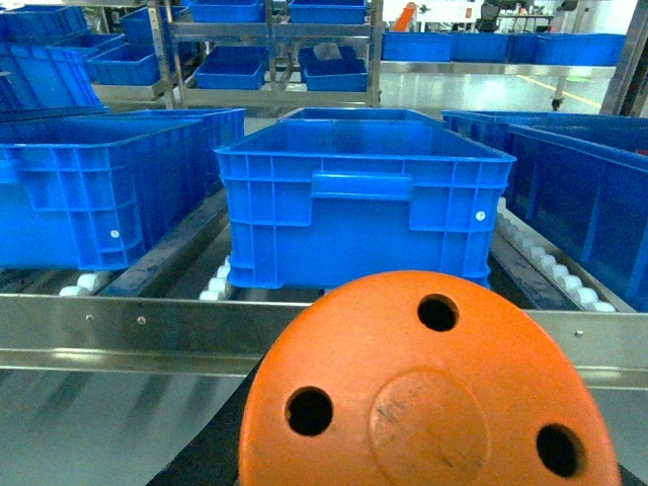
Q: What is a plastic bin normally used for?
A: Holding and carrying items
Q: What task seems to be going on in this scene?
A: Bins seem to be getting moved or handled on a conveyor system.
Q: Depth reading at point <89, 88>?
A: 46.2 in.
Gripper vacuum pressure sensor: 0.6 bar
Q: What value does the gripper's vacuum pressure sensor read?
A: 0.6 bar
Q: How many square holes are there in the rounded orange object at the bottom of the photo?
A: The holes in it are round, not square, and three of them are visible.
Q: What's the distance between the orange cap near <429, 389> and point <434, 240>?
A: It's about 15.5 in.
